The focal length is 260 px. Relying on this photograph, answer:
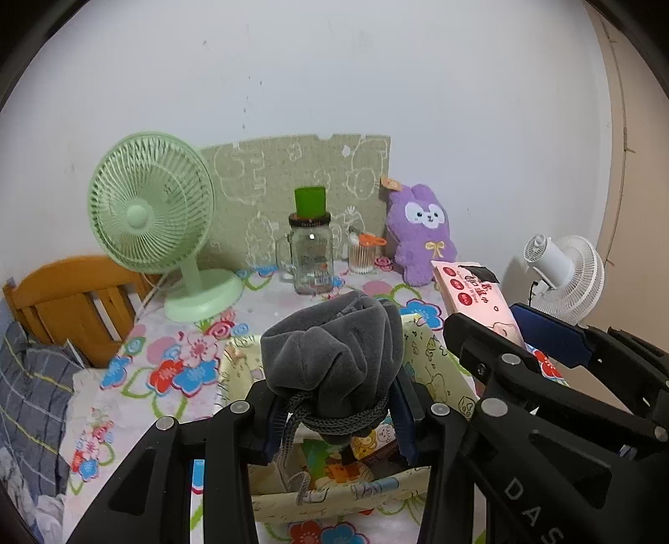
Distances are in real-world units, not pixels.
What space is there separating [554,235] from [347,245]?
78.2cm

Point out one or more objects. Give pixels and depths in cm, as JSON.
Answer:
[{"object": "grey drawstring pouch", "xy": [335, 356], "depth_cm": 7.8}, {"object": "open cream fabric box", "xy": [438, 368], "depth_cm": 20.7}]

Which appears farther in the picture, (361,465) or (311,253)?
(311,253)

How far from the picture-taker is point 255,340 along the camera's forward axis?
0.225m

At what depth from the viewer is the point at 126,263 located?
294 millimetres

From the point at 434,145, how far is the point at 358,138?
179 mm

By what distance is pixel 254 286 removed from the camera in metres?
0.496

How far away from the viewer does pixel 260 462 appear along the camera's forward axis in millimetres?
63

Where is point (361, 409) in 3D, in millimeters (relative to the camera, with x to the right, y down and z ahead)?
(9, 43, 87)

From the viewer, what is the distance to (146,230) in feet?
0.875

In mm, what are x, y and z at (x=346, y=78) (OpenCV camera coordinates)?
(18, -428, 382)

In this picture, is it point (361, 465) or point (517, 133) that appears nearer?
point (361, 465)

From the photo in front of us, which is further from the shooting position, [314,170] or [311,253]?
[314,170]

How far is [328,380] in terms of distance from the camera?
80 mm

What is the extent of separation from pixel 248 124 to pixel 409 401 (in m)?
0.531

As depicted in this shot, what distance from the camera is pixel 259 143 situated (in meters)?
0.433

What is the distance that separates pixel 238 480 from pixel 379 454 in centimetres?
16.4

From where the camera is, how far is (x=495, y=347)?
81 millimetres
